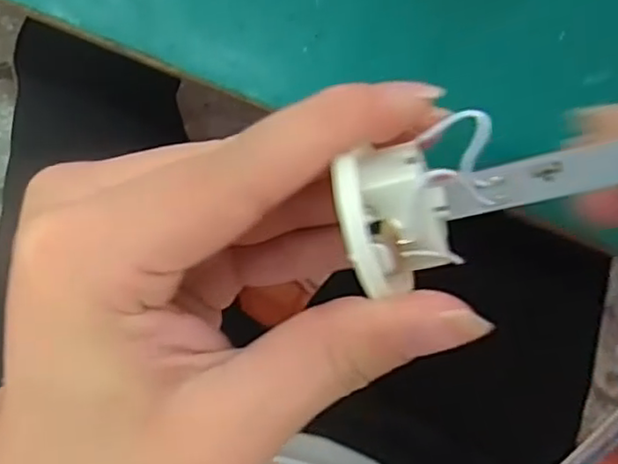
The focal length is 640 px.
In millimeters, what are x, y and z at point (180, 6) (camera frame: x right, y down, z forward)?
(-50, -88, 238)

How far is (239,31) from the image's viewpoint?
24.1 cm

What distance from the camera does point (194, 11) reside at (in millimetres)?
238

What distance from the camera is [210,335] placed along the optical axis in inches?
5.70

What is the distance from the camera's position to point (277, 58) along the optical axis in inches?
9.57

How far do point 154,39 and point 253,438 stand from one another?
0.16 meters

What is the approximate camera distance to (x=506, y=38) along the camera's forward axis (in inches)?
9.95

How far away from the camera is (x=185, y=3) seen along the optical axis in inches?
9.36

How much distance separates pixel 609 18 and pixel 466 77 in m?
0.06

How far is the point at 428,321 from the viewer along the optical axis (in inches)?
5.14

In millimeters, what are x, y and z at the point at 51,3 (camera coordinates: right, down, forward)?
(-101, -90, 230)

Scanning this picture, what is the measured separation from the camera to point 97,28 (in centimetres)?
23.4

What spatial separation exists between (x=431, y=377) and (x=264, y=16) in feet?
0.73

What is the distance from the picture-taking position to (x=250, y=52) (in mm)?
241

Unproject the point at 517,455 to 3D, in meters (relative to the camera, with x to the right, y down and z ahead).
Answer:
(0.106, 0.118, 0.382)
